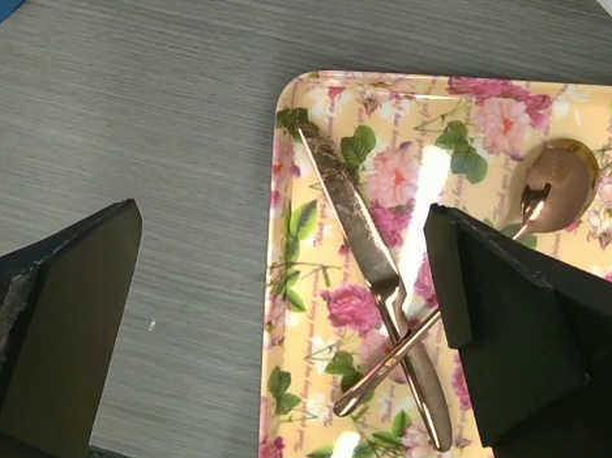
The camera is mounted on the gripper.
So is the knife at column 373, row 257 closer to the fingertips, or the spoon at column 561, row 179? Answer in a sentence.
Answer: Looking at the knife at column 373, row 257 and the spoon at column 561, row 179, the one closer to the robot's fingers is the knife.
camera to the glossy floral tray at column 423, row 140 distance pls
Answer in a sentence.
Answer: From where the picture was taken, the glossy floral tray at column 423, row 140 is about 28.6 centimetres away.
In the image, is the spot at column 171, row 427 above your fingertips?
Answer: No.
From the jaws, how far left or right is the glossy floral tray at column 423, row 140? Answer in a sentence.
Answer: The lateral move that lines the hand up with the glossy floral tray at column 423, row 140 is 7.5 centimetres to the right.
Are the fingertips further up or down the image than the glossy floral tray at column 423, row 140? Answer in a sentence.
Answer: In the image, the fingertips appear further down.
